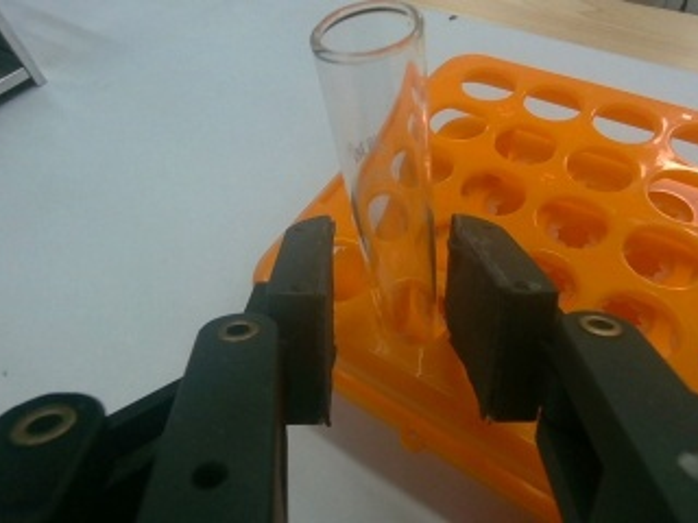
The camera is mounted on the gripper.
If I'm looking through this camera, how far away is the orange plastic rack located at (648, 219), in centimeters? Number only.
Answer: 12.2
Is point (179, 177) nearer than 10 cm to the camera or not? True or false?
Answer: False.
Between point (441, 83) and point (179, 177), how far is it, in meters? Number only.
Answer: 0.127
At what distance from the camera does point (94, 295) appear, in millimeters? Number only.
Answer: 186
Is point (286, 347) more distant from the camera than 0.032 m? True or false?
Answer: True.
